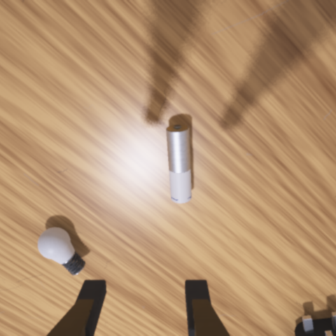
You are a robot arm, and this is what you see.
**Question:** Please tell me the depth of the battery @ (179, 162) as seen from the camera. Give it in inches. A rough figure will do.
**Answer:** 8 inches

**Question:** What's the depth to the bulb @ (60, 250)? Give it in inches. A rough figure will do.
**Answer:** 9 inches

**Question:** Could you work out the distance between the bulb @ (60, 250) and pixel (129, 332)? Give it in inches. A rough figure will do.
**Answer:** 5 inches

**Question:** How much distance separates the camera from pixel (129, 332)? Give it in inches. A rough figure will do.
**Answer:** 12 inches

